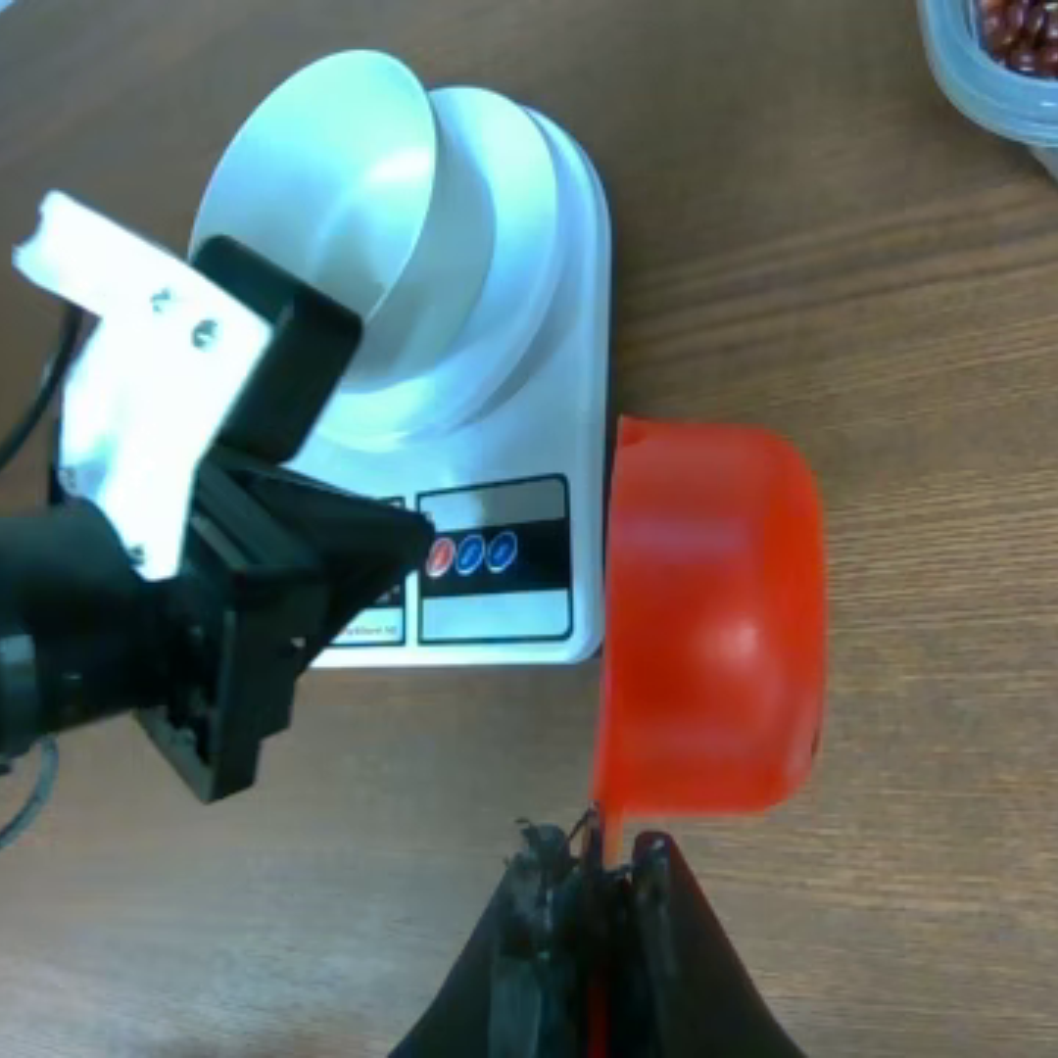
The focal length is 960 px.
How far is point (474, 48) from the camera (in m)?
0.426
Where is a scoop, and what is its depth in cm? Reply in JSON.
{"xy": [712, 718], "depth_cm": 9.7}
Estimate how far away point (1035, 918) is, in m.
0.243
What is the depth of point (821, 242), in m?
0.315
